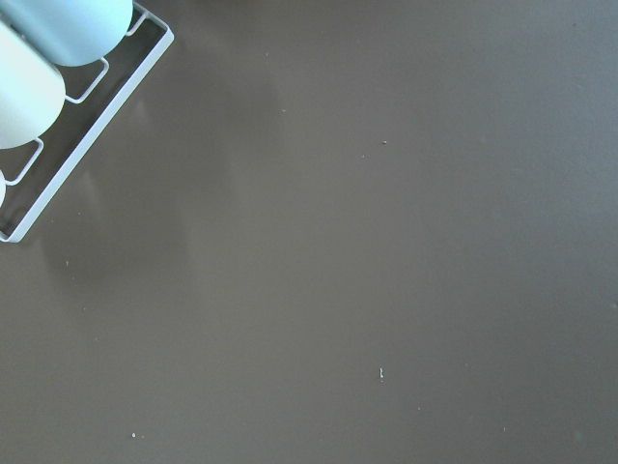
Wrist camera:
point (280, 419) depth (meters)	0.359
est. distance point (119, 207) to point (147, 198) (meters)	0.024
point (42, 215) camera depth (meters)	0.375
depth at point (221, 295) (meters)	0.367
